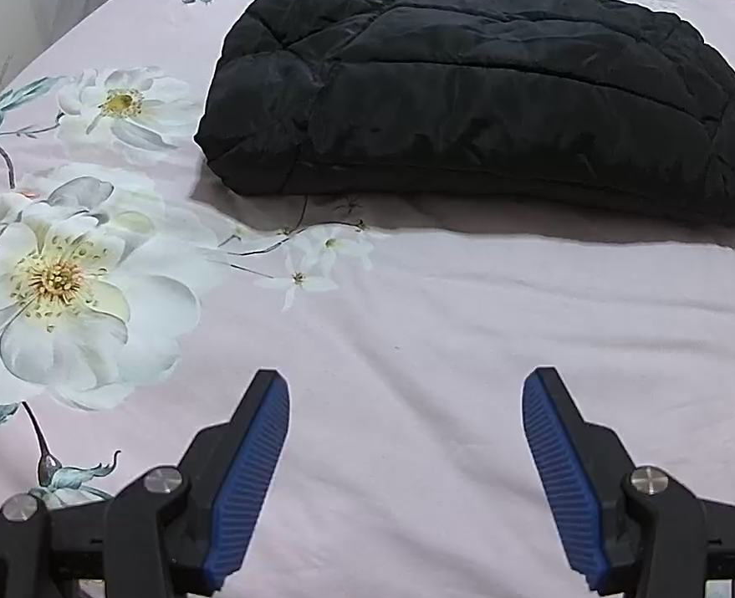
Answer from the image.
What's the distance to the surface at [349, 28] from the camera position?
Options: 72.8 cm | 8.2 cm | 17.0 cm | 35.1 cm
35.1 cm
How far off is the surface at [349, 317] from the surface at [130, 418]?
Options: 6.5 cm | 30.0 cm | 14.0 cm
14.0 cm
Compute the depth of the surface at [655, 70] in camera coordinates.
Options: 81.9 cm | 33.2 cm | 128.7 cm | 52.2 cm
33.2 cm
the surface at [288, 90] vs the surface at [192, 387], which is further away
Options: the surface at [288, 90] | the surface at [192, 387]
the surface at [288, 90]
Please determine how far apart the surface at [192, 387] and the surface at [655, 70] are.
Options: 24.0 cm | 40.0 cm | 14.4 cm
40.0 cm
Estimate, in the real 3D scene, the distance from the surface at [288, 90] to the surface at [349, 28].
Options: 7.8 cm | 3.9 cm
7.8 cm
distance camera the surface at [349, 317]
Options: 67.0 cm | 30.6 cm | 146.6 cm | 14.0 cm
30.6 cm
